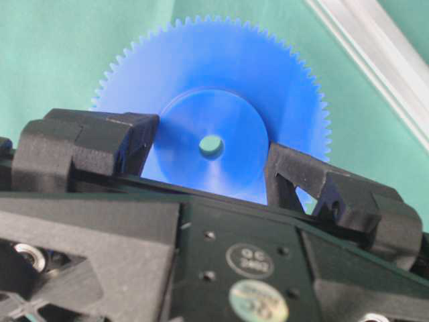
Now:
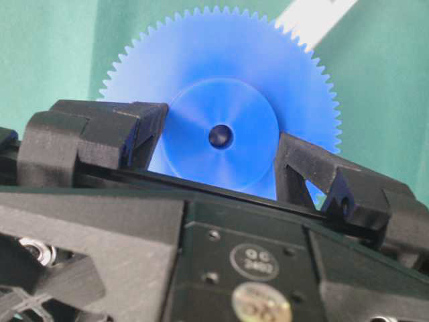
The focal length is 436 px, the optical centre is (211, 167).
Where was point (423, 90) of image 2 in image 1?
out of view
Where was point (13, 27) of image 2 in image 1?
out of view
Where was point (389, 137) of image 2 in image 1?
out of view
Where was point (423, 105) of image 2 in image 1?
out of view
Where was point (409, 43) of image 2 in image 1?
out of view
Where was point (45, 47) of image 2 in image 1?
out of view
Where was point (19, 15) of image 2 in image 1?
out of view
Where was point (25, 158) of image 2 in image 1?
moved
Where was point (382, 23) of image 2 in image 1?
out of view
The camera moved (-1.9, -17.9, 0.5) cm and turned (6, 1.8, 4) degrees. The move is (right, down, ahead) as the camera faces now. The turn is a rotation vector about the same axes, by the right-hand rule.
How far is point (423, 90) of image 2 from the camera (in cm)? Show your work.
Same point in image 1: out of view, so can't triangulate
Depth by eye ≈ 27.6 cm
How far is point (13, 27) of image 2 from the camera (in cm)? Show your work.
Same point in image 1: out of view, so can't triangulate
Depth by eye ≈ 27.0 cm
